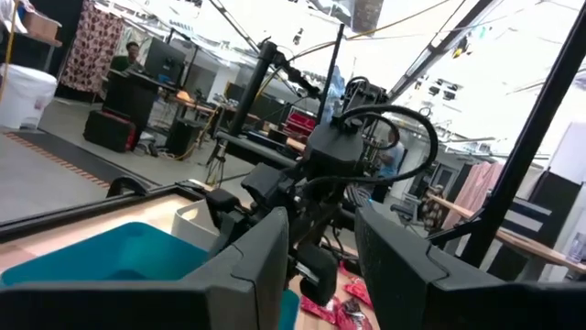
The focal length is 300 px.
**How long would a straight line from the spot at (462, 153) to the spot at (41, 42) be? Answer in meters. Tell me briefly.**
Around 5.80 meters, point to point.

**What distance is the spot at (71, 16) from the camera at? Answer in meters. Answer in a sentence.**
It's 4.06 meters away.

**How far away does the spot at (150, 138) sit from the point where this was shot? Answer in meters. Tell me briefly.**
4.32 meters from the camera.

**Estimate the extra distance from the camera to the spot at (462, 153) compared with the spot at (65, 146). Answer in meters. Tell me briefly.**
Close to 1.22 meters.

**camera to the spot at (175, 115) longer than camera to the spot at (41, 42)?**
yes

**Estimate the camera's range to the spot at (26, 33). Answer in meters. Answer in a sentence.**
The spot at (26, 33) sits about 3.21 meters away.

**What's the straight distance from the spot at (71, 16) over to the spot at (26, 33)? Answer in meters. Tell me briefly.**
Straight line: 1.07 meters.

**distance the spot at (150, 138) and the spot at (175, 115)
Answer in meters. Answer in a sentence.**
That's roughly 0.53 meters.

